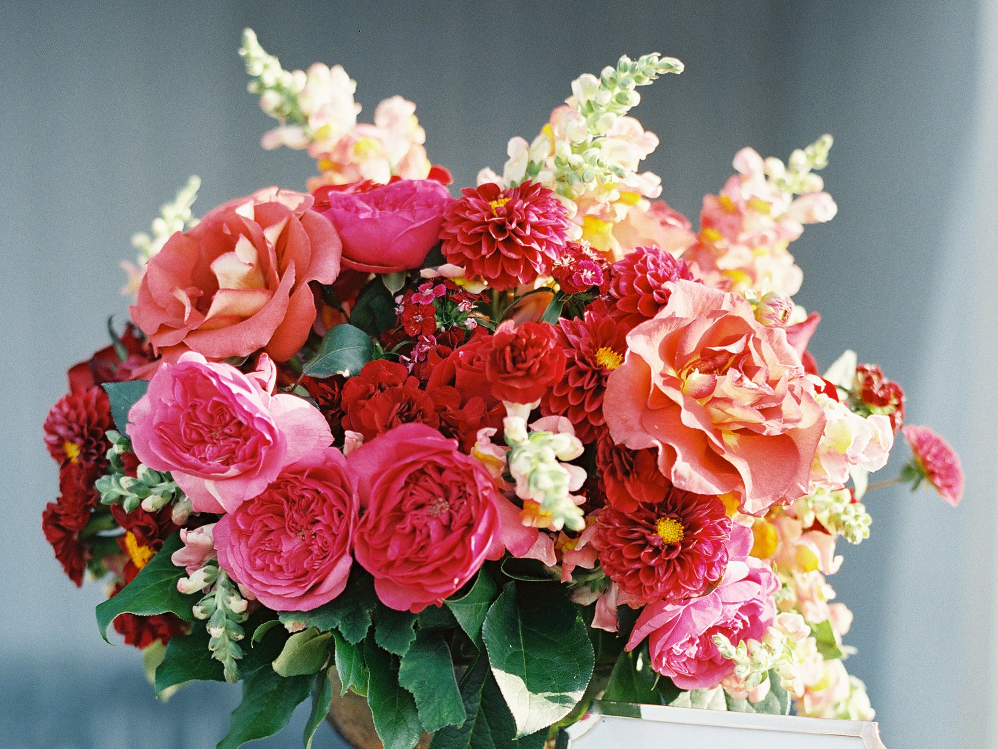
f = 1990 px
the floral arrangement at 479,438 to the pink rose bloom at 717,400 dist: 10 cm.
distance from camera to the red zinnia at 668,545: 82 cm.
range to the pink rose bloom at 717,400: 80 cm.
depth at the point at 469,535: 80 cm.
sensor-to-floral arrangement at 479,438 distance: 82 cm.
measured depth of the point at 387,426: 83 cm.
the point at 483,309 depth estimate: 88 cm.
